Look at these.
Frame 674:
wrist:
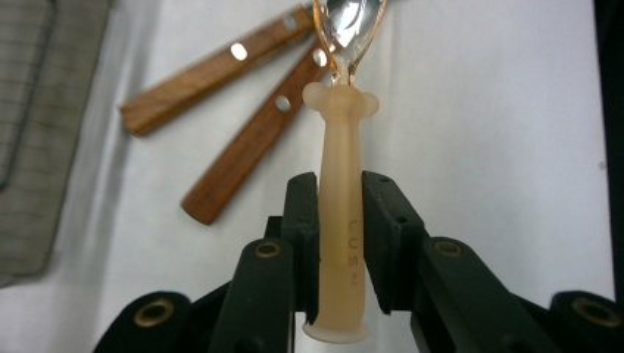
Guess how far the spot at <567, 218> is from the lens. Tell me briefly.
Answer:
0.141m.
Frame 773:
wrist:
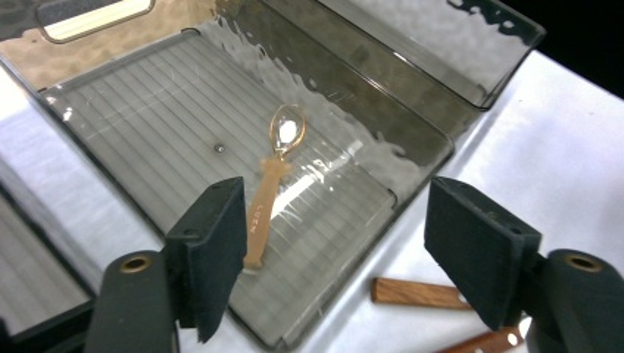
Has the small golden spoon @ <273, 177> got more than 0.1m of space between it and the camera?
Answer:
yes
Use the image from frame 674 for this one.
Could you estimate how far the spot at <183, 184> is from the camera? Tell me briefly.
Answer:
Maybe 0.146m.
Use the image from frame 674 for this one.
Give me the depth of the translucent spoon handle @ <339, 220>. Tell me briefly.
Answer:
Maybe 0.089m.
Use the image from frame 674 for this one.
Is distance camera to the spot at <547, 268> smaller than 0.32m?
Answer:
yes
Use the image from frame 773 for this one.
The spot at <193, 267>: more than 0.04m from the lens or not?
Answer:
yes
